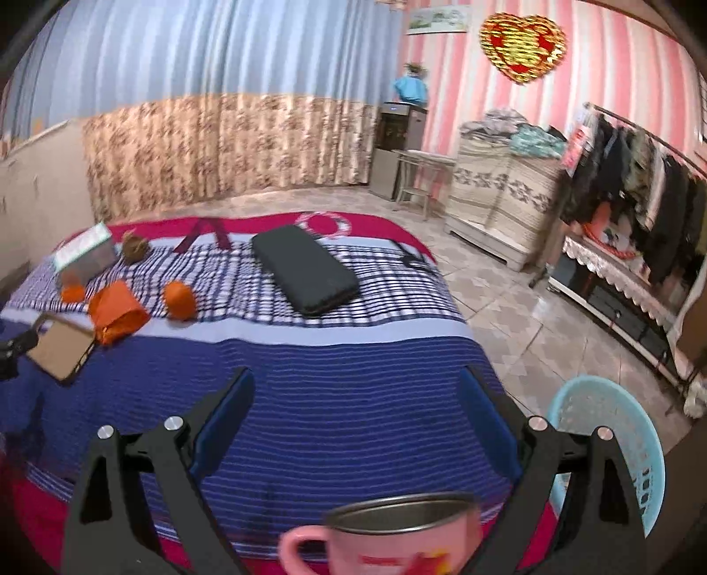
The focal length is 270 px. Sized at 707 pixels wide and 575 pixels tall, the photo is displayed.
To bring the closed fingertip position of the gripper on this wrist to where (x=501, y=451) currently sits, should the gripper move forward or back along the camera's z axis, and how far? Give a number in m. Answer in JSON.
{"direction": "back", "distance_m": 0.063}

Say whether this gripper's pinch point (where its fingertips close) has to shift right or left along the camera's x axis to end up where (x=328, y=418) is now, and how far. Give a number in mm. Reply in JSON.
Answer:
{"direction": "left", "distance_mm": 21}

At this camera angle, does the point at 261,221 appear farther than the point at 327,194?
No

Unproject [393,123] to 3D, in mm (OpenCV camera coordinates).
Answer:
(383, -1667, 2337)

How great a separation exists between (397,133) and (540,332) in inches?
86.71

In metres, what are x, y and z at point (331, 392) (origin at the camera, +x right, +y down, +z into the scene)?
(-0.018, 0.080, 0.203)

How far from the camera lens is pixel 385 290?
311 millimetres

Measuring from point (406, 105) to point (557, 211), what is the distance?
1655 millimetres

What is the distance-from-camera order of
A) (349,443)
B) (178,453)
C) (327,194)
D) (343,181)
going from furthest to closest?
1. (343,181)
2. (327,194)
3. (349,443)
4. (178,453)

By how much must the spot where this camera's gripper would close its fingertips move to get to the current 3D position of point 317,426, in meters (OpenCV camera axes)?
(-0.028, 0.061, 0.048)

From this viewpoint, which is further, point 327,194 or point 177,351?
point 327,194

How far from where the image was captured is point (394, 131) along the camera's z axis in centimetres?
236.1

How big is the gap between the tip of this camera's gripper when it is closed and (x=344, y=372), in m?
0.10

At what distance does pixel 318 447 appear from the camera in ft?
0.54

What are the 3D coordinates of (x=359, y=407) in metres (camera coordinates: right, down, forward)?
(0.004, 0.090, 0.195)

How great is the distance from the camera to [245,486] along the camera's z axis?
130mm

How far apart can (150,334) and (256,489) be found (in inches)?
7.43

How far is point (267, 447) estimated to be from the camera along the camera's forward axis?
0.16 meters

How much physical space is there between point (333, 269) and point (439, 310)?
0.424 ft

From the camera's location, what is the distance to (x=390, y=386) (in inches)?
8.34

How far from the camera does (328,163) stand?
8.388 ft

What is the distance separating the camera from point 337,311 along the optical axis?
0.29m

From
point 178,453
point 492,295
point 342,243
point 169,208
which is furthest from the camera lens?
point 169,208

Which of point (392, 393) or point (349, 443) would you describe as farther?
point (392, 393)

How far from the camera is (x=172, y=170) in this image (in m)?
1.69

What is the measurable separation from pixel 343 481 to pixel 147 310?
269mm

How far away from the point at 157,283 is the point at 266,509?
0.903 feet
